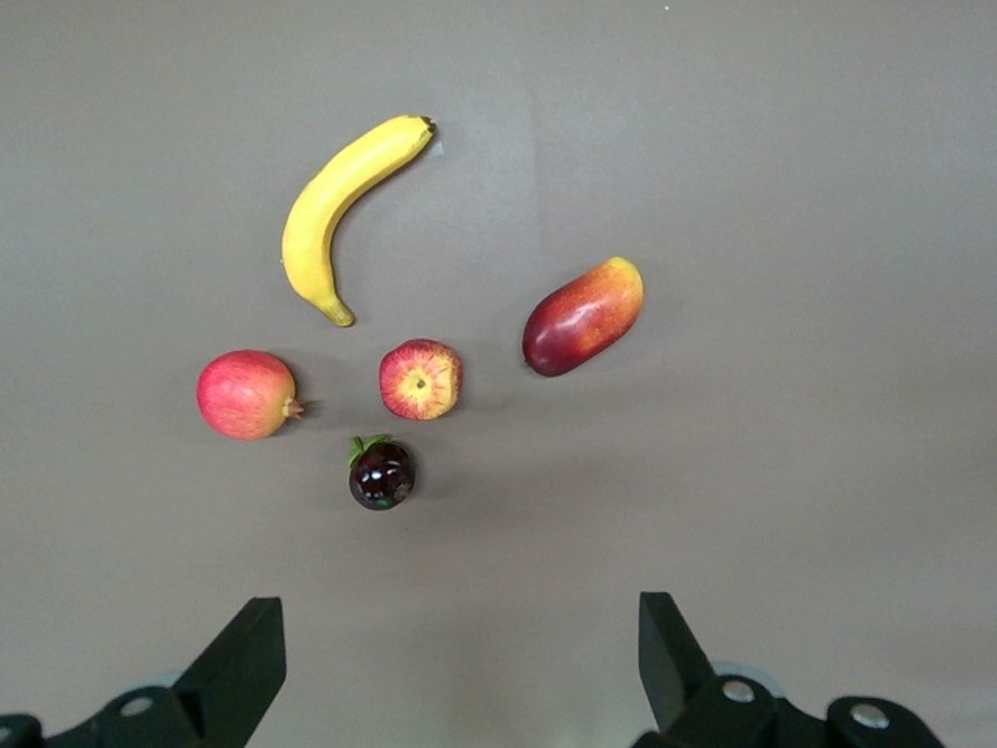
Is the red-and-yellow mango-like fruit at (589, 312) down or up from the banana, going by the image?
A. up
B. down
B. down
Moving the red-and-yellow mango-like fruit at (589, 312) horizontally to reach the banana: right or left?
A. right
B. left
B. left
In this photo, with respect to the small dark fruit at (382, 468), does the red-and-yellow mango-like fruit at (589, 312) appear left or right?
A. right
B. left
A. right
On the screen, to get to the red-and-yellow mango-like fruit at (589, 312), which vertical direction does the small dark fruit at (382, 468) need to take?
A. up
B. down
A. up
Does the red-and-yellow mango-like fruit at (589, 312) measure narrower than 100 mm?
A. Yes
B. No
A. Yes
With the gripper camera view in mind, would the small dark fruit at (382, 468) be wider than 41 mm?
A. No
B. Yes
B. Yes
